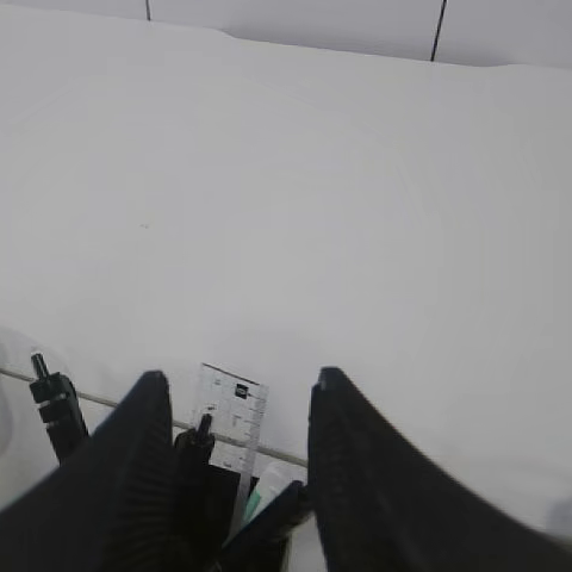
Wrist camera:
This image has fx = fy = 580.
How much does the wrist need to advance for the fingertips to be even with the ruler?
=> 0.078 metres
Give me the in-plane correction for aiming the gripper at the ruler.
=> 0.001 metres left; 0.063 metres down
